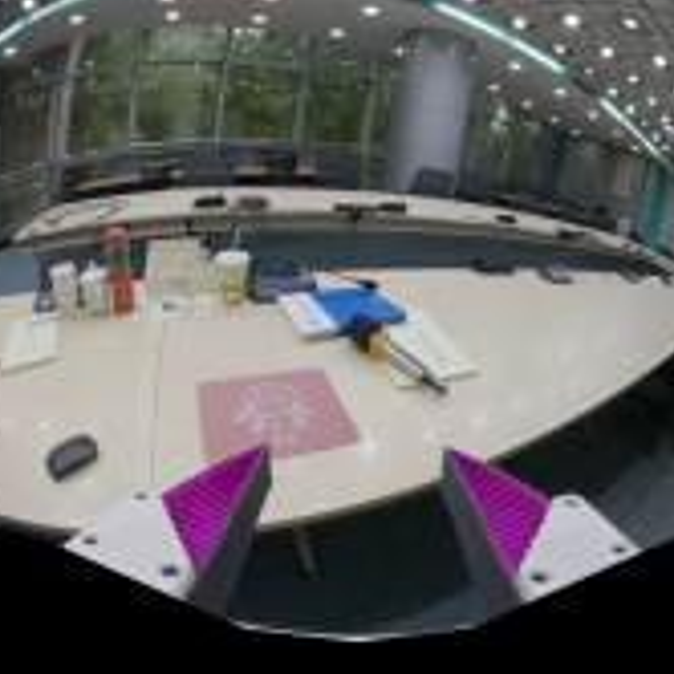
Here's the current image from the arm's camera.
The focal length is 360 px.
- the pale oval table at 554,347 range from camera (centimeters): 92
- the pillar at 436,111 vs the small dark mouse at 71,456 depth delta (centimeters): 319
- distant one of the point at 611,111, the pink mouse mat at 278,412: point at 611,111
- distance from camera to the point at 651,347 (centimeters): 101
